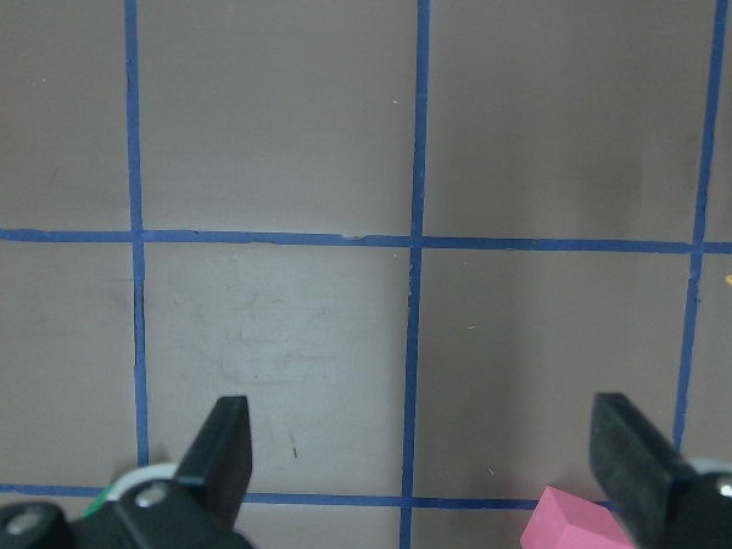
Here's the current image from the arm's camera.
**So how far away from us is point x=206, y=385 in this picture? I need it in centimetres. Answer in JSON.**
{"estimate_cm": 50.3}

**Depth to point x=44, y=300, please. I need it in centimetres. Answer in JSON.**
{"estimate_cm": 49.6}

**Point x=206, y=385 to point x=44, y=300, how far? I need it in centimetres. Answer in JSON.**
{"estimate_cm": 15.7}

**Can you tell how far point x=497, y=307 is from the camera? I need it in centimetres. Answer in JSON.**
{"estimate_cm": 48.6}

**camera to point x=355, y=156 distance pls
I need it in centimetres. Answer in JSON.**
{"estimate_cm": 47.1}

